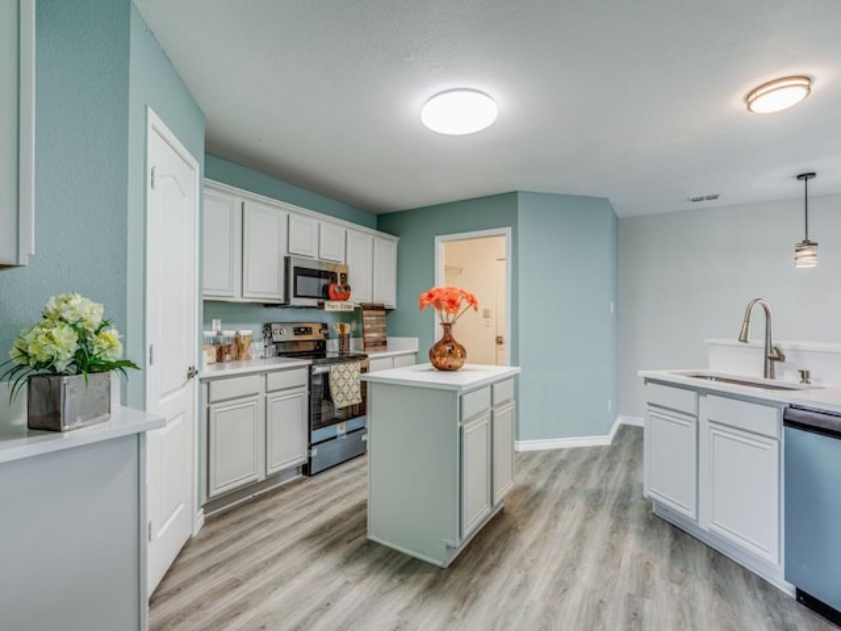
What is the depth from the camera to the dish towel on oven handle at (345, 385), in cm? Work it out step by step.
Edges: (345, 362), (345, 407)
Actual span across the view ≈ 38.1 cm
Span in the image = 407 − 362 = 45 px
Focal length ≈ 400 px
Depth = focal length × actual span ÷ span in the image = 400 × 38.1 ÷ 45 = 338.7 cm
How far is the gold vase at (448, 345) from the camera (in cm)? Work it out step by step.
Edges: (447, 322), (447, 371)
Actual span across the view ≈ 29.3 cm
Span in the image = 371 − 322 = 49 px
Depth = focal length × actual span ÷ span in the image = 400 × 29.3 ÷ 49 = 239.2 cm
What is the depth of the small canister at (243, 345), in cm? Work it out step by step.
Edges: (242, 330), (242, 361)
Actual span across the view ≈ 24.9 cm
Span in the image = 361 − 330 = 31 px
Depth = focal length × actual span ÷ span in the image = 400 × 24.9 ÷ 31 = 321.3 cm
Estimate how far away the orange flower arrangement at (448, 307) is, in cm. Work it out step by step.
Edges: (418, 304), (478, 304)
Actual span across the view ≈ 35.7 cm
Span in the image = 478 − 418 = 60 px
Depth = focal length × actual span ÷ span in the image = 400 × 35.7 ÷ 60 = 238.0 cm
